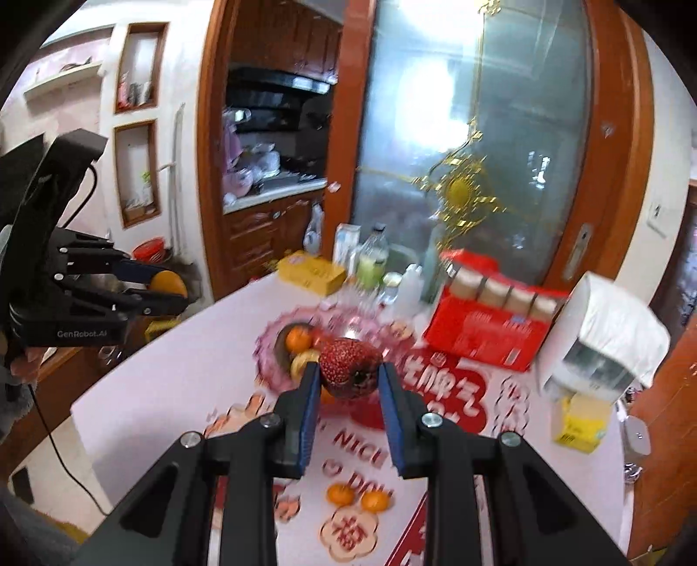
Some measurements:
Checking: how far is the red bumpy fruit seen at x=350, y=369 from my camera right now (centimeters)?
11.5
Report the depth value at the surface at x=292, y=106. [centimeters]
180.5
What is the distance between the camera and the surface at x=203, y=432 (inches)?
14.1
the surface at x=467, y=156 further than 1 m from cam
No.
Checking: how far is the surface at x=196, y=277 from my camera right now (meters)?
1.468
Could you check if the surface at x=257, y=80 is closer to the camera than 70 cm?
No.
